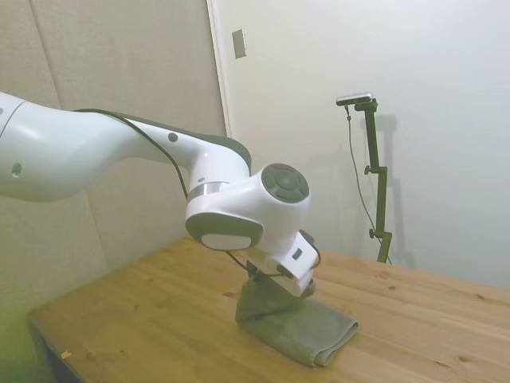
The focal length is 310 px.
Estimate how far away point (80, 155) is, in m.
0.346
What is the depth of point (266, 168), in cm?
42.2
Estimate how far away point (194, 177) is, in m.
0.467
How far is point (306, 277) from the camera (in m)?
0.533
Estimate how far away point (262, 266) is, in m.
0.587
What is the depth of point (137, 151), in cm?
45.0
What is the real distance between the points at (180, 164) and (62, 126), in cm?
18.5
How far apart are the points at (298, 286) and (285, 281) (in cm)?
3.9
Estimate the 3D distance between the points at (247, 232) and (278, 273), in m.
0.177
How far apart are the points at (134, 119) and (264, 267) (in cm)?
34.1
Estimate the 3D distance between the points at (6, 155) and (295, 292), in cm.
46.3
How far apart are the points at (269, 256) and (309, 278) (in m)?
0.094
